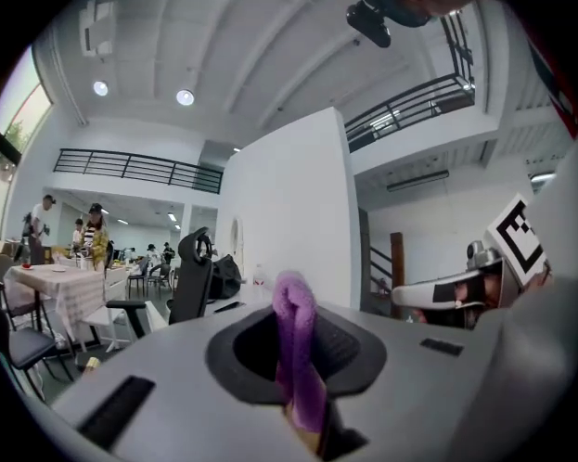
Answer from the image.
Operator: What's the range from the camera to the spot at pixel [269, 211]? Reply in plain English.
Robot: Along the camera's viewing axis, the spot at pixel [269, 211] is 125.0 cm out.
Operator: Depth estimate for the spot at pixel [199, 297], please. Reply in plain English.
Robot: The camera sees the spot at pixel [199, 297] at a depth of 41.3 cm.
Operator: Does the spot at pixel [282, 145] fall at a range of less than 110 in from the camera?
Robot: yes
